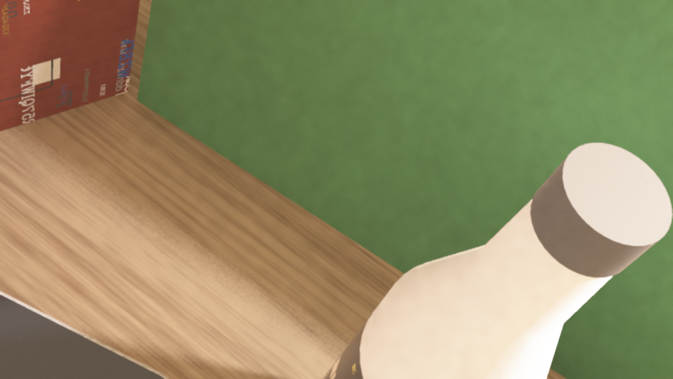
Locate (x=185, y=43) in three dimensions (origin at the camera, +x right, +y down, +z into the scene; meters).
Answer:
(-0.074, -0.072, 0.414)

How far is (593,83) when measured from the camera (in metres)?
0.317

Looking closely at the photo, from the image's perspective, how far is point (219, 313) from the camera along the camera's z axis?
1.355 feet

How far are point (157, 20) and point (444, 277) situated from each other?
0.224 meters

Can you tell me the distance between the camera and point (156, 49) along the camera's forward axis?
429 mm

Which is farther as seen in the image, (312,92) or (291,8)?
(312,92)

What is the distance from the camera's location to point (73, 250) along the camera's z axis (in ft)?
1.343

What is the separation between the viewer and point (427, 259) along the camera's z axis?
438mm

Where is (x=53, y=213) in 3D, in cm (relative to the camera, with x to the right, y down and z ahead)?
(-14.0, 1.2, 41.7)

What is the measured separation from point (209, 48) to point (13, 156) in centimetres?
11.5

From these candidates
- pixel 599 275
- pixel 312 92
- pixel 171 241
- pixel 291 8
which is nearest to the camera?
pixel 599 275

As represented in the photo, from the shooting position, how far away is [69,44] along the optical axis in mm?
408

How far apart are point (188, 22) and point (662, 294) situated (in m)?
0.251

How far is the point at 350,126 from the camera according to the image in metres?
0.398

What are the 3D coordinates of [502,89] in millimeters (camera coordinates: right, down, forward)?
(67, -40, 339)

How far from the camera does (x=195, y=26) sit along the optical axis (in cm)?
40.3

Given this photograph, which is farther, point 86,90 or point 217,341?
point 86,90

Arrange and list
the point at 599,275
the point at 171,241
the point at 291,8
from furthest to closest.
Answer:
the point at 171,241 → the point at 291,8 → the point at 599,275

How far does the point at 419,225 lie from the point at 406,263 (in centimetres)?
3.5

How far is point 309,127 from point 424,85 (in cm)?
7.5

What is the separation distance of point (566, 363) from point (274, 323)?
0.154m

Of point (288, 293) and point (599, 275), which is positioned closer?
point (599, 275)

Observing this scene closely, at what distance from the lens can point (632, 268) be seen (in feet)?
1.219
